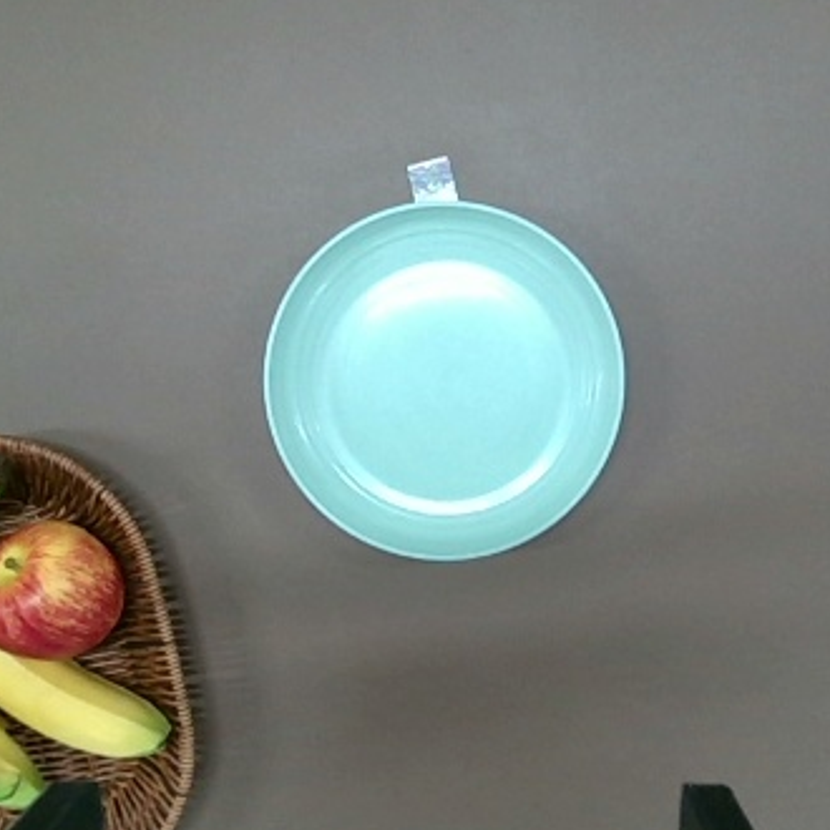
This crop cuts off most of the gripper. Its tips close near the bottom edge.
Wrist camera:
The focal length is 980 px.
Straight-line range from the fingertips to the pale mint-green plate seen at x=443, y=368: 15.7 inches.
